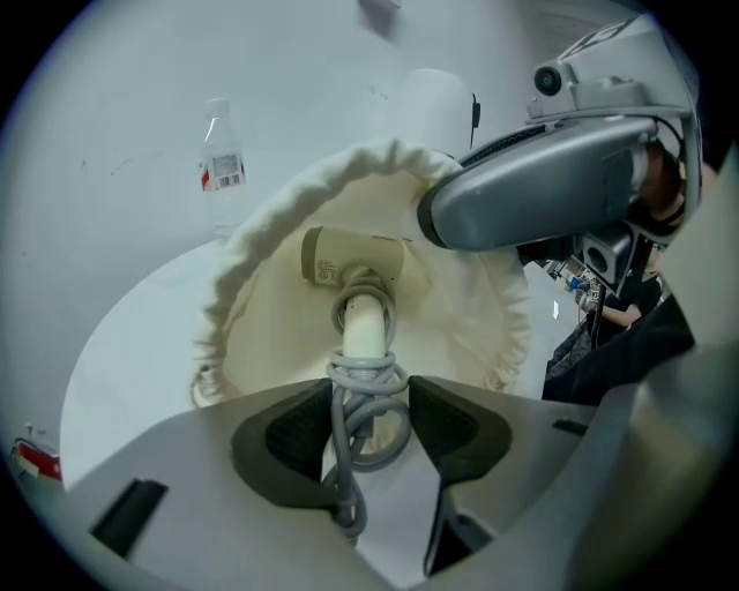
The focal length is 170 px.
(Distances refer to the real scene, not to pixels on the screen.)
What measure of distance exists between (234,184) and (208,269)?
0.132 metres

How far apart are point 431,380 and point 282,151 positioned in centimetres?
42.1

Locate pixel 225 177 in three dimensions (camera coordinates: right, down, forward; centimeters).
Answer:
(-18.7, -15.4, 16.0)

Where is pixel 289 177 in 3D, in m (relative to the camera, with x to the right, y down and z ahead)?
(-0.167, -0.246, 0.300)

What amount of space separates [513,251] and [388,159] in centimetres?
6.7

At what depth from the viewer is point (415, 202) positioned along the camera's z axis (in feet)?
0.198

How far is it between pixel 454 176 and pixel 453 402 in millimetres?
84

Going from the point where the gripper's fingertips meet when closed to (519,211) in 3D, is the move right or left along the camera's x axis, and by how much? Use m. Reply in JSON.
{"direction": "right", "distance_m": 0.036}

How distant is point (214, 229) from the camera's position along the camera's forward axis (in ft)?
0.658

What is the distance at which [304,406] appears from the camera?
0.208ft

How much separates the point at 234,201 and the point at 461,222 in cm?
28.4

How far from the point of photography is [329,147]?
0.304 metres

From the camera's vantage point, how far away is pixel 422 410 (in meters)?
0.079

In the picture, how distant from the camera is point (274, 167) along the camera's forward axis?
0.270 m

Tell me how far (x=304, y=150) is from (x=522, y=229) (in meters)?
0.407

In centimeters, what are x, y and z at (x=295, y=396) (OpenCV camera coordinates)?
(-3.3, 4.5, 6.7)

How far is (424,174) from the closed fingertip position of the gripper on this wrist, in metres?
0.112

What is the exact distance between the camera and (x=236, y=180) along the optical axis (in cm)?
17.5

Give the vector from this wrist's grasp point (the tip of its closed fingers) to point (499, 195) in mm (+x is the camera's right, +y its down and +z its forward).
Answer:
(29, -82, -71)

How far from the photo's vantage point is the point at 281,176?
28.9 centimetres

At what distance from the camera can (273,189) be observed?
296 mm
